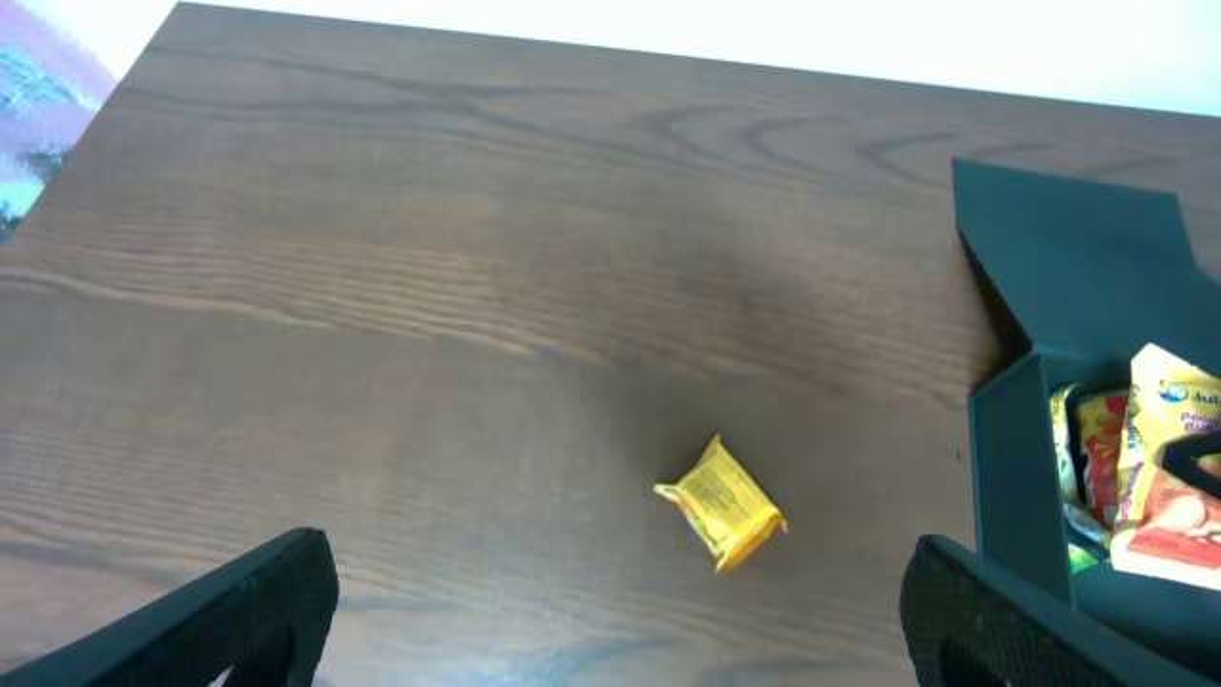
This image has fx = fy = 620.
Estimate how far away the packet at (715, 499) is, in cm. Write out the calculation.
True span ≈ 6.2 cm
Endpoints: (693, 470), (753, 549)
Apparent span = √((753 - 693)² + (549 - 470)²) = 99 px
Distance from the camera = focal length · true span / apparent span = 620 · 6.2 / 99 = 38.8 cm
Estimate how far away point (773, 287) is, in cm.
50.3
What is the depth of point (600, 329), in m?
0.483
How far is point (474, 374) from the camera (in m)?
0.465
